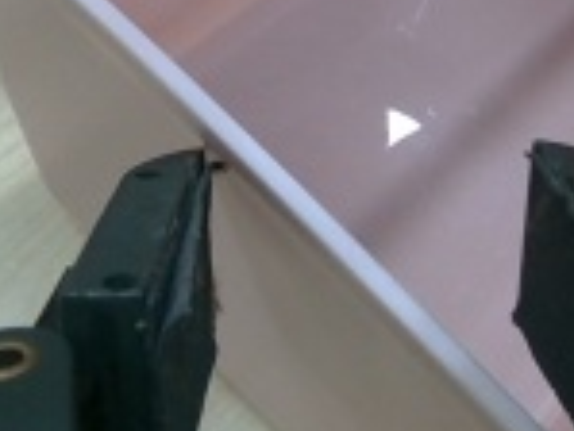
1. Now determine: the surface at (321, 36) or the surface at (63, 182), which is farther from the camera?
the surface at (321, 36)
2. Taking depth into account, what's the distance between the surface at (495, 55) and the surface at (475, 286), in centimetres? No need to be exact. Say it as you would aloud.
eight centimetres
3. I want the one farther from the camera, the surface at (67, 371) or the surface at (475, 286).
the surface at (475, 286)
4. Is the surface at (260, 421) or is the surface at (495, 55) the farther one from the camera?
the surface at (495, 55)
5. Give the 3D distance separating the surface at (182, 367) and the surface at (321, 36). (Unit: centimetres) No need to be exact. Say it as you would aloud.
nineteen centimetres
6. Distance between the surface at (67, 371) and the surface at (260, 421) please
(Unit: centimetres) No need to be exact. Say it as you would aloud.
fifteen centimetres
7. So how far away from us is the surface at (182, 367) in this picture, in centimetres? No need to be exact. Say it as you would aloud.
eight centimetres
